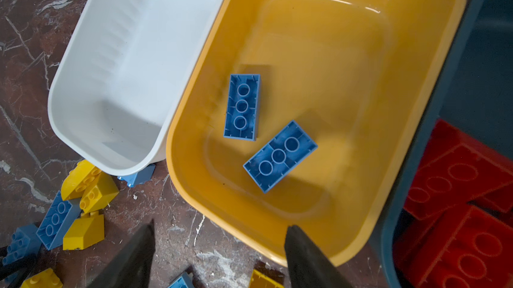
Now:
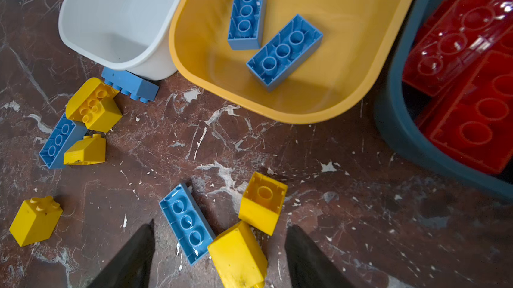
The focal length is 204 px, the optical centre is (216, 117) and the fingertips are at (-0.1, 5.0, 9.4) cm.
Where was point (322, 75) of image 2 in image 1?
[318, 173]
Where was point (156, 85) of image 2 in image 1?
[152, 165]
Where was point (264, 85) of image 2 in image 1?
[261, 191]
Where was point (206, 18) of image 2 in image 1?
[201, 112]
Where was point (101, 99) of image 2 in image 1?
[97, 184]
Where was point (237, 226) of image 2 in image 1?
out of view
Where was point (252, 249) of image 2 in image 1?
out of view
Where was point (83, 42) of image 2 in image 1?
[74, 125]
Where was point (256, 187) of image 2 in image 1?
out of view
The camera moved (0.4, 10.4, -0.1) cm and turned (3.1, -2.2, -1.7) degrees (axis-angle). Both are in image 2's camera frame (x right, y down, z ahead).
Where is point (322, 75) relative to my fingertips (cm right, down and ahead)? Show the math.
In image 1: (318, 173)
Lens distortion: small
With the camera's turn undone = (318, 173) rotated by (-3.1, 2.2, 1.7) degrees = (328, 190)
Parallax in y = 190 − 75 = 115 px
Pixels from centre = 190 − 117 = 73 px
Depth = (focal length × move down − pixels from centre × move ahead) / parallax = (204 × 10.4 − 73 × (-0.1)) / 115 = (2121.6 − (-7.3)) / 115 = 2128.9 / 115 = 18.5 cm
Right of the camera ≈ 9.6 cm
Down from the camera ≈ -3.5 cm
Offset = (right, down, depth) − fingertips = (9.6, -3.5, 18.5) − (-0.1, 5.0, 9.4) = (9.7, -8.5, 9.1) cm
Is that point where the fingertips would close? no
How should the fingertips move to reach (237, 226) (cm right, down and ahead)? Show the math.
In image 1: out of view, so can't triangulate
Depth by eye ≈ 17.3 cm
Right of the camera ≈ 1.7 cm
Down from the camera ≈ 8.6 cm
Offset = (right, down, depth) − fingertips = (1.7, 8.6, 17.3) − (-0.1, 5.0, 9.4) = (1.8, 3.6, 7.9) cm
Is that point where the fingertips would close? no
